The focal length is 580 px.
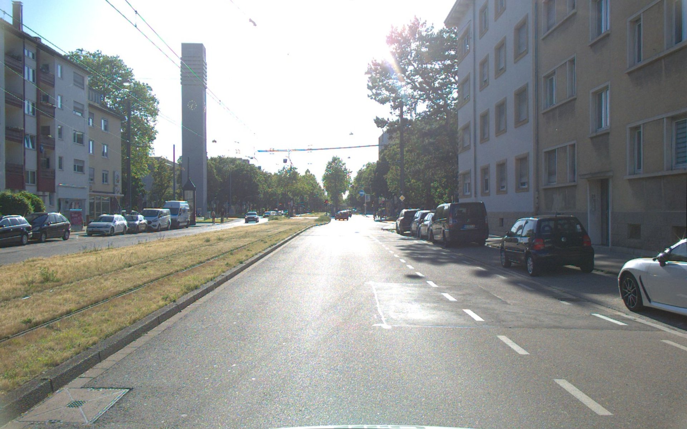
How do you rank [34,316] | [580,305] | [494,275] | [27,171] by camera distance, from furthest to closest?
1. [27,171]
2. [494,275]
3. [580,305]
4. [34,316]

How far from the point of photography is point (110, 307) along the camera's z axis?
842 cm

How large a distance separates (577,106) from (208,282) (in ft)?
53.4

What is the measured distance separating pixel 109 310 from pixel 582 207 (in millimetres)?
18148

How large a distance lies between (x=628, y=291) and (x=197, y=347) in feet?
24.1

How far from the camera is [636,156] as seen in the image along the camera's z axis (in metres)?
18.1

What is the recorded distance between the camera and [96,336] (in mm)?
6631

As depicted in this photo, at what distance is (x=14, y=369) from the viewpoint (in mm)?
5162

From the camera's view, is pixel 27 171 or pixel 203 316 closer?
pixel 203 316

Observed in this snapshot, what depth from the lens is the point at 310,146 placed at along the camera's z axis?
2105 inches

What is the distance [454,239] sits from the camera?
82.6 ft

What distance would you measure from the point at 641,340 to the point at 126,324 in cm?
659

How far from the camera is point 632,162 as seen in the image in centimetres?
1807

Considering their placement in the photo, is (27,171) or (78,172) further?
(78,172)

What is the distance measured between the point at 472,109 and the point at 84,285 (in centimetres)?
3156

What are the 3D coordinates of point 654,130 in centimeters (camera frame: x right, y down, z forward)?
(882, -223, 1671)

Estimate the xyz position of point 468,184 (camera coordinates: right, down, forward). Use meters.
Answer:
(8.43, -1.81, 40.81)

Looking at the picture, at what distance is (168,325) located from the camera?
26.2 feet

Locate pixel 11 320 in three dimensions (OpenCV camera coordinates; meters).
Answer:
(-4.29, 1.32, 7.33)

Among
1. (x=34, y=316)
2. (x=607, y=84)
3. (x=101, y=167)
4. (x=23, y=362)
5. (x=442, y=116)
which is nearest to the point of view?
(x=23, y=362)

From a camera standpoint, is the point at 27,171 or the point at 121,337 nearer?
the point at 121,337

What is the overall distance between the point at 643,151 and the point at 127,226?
38.8 metres

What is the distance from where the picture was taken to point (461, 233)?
82.9 feet
